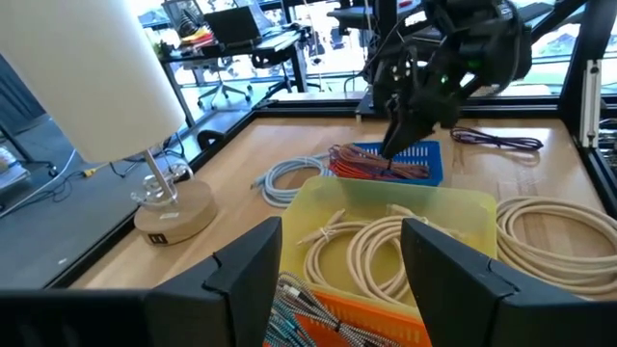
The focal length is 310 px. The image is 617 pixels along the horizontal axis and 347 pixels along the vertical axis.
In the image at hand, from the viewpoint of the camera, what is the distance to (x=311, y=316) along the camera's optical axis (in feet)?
1.004

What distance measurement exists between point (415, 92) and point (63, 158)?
393.5cm

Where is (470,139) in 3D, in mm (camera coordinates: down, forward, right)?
(-73, 602, 309)

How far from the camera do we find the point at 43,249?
2.016 meters

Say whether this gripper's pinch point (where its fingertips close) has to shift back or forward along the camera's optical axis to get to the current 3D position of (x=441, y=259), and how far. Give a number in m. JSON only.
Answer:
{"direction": "back", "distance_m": 0.032}

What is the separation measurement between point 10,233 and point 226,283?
3095 mm

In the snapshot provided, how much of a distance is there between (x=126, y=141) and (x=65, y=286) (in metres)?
0.264

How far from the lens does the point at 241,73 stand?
3.740 metres

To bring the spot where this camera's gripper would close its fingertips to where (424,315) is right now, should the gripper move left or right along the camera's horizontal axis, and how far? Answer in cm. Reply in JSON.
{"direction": "right", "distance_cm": 2.2}

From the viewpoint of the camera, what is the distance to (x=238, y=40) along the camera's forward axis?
2.238 metres

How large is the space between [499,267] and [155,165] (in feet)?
1.733

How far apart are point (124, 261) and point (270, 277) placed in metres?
0.517

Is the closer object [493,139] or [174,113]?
[174,113]

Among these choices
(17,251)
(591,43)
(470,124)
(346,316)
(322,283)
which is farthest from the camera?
(17,251)

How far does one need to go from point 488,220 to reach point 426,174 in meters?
0.145

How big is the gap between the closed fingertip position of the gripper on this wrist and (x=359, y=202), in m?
0.376

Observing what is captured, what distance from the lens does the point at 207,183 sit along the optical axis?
1.944 feet

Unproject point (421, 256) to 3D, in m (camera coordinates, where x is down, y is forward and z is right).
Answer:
(0.023, 0.089, 0.031)

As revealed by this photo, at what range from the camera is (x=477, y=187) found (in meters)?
0.495

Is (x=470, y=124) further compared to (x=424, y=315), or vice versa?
(x=470, y=124)

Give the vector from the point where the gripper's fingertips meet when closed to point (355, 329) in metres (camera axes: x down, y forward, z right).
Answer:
(0.129, 0.193, 0.033)

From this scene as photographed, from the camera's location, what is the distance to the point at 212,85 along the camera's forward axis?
3748 mm

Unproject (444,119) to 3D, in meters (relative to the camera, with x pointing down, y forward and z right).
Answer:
(-0.073, 0.392, 0.168)

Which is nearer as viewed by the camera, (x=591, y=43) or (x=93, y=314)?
(x=93, y=314)

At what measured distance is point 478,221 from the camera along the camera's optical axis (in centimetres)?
40.0

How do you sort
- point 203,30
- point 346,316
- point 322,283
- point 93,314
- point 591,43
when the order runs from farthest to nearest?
point 203,30 → point 591,43 → point 322,283 → point 346,316 → point 93,314

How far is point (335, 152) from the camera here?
49.9 centimetres
